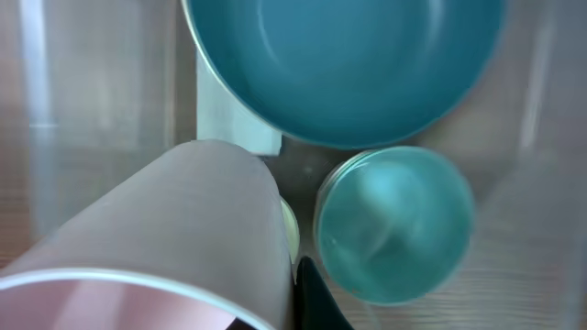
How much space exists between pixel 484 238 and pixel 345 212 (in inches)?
6.47

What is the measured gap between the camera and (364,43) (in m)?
0.254

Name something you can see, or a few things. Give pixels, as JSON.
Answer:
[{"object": "pale cup", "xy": [166, 230]}]

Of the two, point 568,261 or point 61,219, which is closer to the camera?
point 61,219

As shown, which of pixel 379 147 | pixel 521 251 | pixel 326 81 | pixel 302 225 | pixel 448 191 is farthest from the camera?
pixel 521 251

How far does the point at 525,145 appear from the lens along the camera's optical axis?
0.305m

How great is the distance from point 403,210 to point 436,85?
0.366 feet

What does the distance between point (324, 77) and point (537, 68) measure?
22.5cm

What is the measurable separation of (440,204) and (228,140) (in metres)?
0.187

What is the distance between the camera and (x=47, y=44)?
0.231 meters

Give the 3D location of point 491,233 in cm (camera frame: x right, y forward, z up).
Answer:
(20.8, 31.2, -7.1)

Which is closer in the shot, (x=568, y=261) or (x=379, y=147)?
(x=379, y=147)

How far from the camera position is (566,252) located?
33.0 centimetres

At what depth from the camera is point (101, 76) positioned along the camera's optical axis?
239 millimetres

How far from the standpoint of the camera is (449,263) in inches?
9.21

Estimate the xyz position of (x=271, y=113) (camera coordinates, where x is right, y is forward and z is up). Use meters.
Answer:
(-0.017, 0.224, 0.040)

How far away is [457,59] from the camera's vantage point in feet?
0.752

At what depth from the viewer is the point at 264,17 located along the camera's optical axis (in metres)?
0.245
